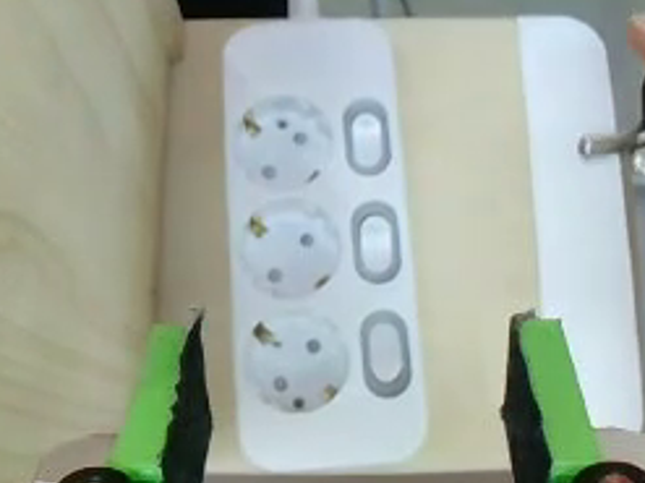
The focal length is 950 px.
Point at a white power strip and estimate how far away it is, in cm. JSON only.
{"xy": [330, 390], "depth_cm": 33.3}
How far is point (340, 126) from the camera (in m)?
0.372
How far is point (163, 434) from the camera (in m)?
0.118
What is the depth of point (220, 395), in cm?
36.7
